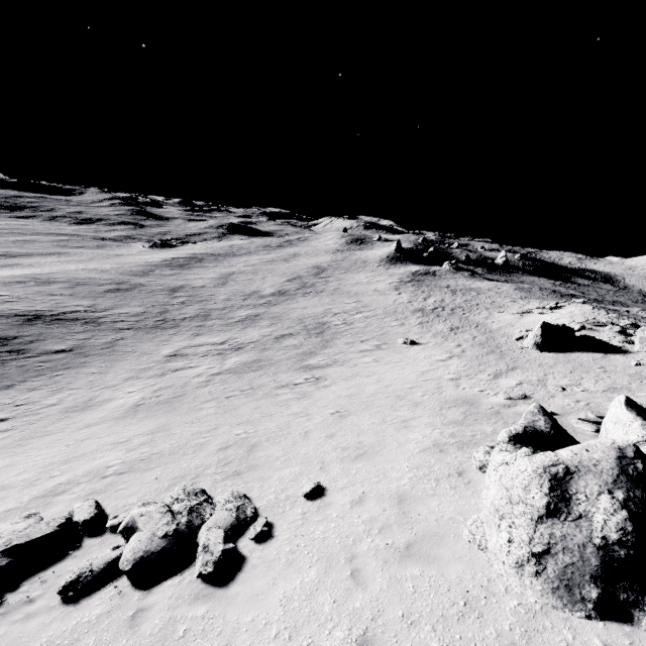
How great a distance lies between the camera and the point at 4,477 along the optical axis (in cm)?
1151

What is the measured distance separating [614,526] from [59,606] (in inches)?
412

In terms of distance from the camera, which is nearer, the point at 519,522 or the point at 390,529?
the point at 519,522

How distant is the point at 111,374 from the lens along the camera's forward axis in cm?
2231

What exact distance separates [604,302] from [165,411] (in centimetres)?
6530

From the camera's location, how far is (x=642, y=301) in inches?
3059

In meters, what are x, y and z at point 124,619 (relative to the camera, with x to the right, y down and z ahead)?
(-3.70, 5.52, 6.02)

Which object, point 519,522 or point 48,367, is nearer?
point 519,522

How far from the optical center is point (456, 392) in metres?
17.6

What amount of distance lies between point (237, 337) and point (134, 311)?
14073 millimetres

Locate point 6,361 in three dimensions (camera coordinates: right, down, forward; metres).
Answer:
(-21.89, 2.69, 22.34)

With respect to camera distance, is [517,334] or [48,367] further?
[517,334]

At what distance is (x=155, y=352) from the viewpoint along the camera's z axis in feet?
88.2

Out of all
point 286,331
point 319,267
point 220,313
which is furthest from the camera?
point 319,267

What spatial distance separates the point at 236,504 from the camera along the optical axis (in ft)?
28.9

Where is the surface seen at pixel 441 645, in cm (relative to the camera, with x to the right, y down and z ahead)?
(187, 508, 509)

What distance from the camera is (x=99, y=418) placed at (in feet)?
53.7

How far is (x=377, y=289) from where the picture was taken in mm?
52875

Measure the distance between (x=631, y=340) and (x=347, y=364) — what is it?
21336 mm

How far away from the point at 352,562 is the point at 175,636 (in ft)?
11.3

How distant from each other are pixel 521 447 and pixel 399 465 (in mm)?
3916

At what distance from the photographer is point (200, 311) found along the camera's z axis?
39781 millimetres

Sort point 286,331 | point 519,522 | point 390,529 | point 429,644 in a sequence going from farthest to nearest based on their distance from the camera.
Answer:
point 286,331 > point 390,529 > point 519,522 > point 429,644
